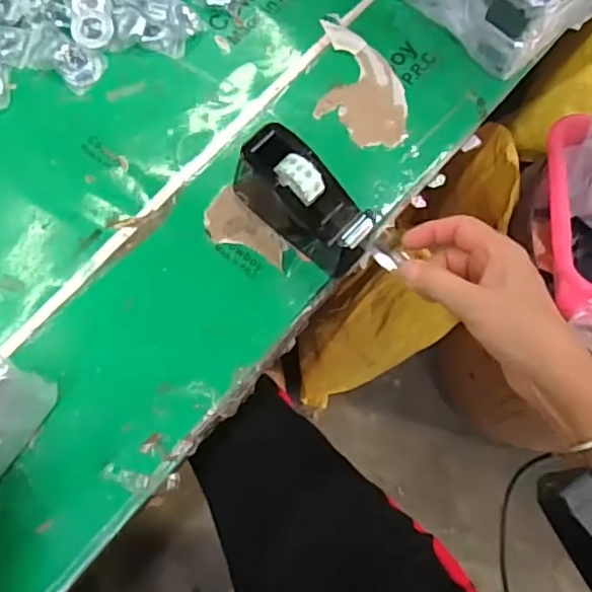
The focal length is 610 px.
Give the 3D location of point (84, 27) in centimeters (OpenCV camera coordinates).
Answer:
(-18.6, -23.5, 53.9)

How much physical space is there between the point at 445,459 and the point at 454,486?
45 millimetres

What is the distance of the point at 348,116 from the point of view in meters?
0.530

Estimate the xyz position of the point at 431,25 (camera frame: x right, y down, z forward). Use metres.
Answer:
(0.124, -0.248, 0.563)

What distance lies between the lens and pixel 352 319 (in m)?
0.841

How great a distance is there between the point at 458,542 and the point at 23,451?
0.788 m

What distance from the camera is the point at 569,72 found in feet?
2.812

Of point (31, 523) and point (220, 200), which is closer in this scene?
point (31, 523)

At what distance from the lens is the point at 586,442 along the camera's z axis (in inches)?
14.36

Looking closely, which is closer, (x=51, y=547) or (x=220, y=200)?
(x=51, y=547)

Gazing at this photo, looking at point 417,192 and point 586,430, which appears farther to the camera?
point 417,192

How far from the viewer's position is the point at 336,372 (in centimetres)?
97.7

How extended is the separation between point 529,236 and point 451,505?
51.3 centimetres

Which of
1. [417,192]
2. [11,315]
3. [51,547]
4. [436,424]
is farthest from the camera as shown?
[436,424]

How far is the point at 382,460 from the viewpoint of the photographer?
102.9 centimetres

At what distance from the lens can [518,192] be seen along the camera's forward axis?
0.719 m

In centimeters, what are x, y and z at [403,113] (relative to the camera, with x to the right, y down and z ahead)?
(9.3, -15.8, 53.1)

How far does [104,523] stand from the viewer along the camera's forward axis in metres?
0.426

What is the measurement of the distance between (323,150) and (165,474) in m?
0.291

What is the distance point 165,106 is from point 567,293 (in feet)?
1.395

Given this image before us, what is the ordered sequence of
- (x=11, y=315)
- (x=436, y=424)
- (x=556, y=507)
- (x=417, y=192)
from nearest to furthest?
(x=556, y=507)
(x=11, y=315)
(x=417, y=192)
(x=436, y=424)

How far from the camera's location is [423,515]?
101.0 centimetres

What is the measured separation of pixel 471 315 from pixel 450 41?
29.9 cm
